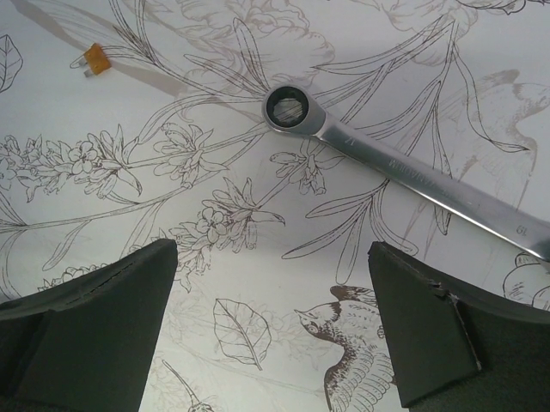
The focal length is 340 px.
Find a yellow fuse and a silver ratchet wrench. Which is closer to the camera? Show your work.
Yellow fuse: at (94, 57), depth ≈ 23.0 cm
Silver ratchet wrench: at (524, 231), depth ≈ 19.4 cm
Comparison: 19.4 < 23.0
Closer: silver ratchet wrench
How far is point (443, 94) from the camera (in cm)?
20.9
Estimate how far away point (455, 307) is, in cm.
7.9
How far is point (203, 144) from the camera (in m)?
0.22
